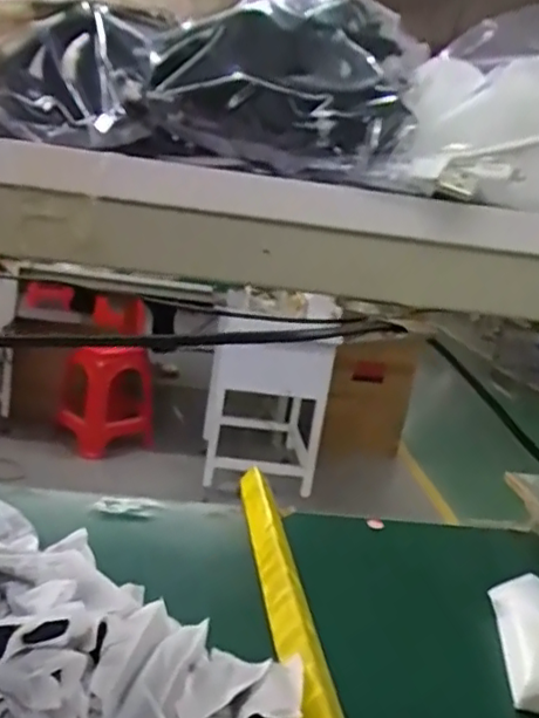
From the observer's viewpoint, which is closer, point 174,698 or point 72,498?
point 174,698

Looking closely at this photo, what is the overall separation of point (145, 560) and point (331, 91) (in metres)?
0.843

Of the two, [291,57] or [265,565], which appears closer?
[291,57]

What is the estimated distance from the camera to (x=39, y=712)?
0.536 meters

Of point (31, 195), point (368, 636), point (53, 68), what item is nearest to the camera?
point (31, 195)

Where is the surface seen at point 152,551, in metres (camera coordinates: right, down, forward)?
(-0.168, 0.277, 0.996)

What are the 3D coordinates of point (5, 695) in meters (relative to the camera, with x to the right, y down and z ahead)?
(-0.211, 0.269, 0.553)

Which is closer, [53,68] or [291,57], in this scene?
[291,57]

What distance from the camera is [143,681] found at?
1.872 feet

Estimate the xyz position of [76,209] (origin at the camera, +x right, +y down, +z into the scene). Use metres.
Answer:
(-0.082, -0.064, 0.288)

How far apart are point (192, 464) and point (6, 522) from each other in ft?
6.510

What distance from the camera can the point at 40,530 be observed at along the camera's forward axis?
97.1 centimetres

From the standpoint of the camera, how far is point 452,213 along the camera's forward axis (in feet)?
0.971

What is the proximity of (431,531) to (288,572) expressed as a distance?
28.3 cm

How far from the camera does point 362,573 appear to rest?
0.923 meters

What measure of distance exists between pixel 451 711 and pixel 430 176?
0.693 meters

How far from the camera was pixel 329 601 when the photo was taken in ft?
2.928

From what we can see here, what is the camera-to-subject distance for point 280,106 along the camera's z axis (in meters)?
0.283

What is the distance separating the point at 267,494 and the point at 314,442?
6.072 feet

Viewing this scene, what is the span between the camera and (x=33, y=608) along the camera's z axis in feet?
2.030

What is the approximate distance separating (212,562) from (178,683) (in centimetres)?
44.3

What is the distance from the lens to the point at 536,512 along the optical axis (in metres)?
1.060

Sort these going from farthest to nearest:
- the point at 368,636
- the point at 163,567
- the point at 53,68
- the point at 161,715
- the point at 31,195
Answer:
the point at 163,567 → the point at 368,636 → the point at 161,715 → the point at 53,68 → the point at 31,195
